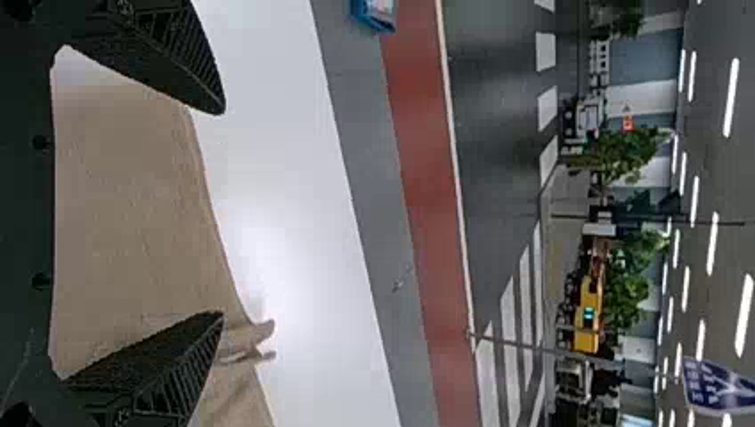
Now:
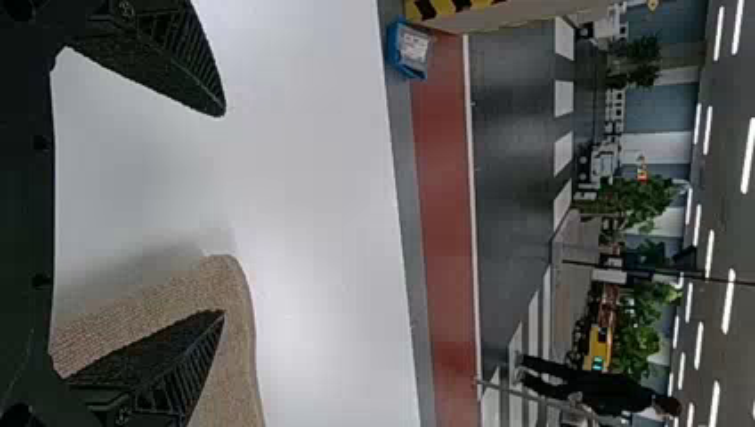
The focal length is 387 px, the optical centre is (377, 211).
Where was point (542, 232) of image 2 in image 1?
[529, 188]
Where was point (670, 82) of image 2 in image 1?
[655, 30]
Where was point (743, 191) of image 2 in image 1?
[726, 135]
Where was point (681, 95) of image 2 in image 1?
[666, 42]
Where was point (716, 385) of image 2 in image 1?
[702, 322]
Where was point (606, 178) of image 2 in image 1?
[592, 132]
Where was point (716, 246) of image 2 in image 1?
[701, 191]
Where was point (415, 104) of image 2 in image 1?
[388, 60]
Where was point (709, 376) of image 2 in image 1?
[696, 316]
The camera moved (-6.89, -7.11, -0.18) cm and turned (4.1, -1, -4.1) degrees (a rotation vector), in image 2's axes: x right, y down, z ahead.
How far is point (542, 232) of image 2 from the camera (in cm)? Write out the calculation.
In image 1: (529, 188)
Lens distortion: small
Corrected for the turn = (529, 188) rotated by (-4.1, 1, 4.1) degrees = (537, 227)
Parallax in x = 537 - 542 = -5 px, too small to triangulate
Depth by eye ≈ 542.5 cm
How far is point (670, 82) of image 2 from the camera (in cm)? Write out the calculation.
In image 1: (655, 30)
Lens distortion: small
Corrected for the turn = (655, 30) rotated by (-4.1, 1, 4.1) degrees = (668, 81)
Parallax in x = 668 - 670 = -2 px, too small to triangulate
Depth by eye ≈ 1071.4 cm
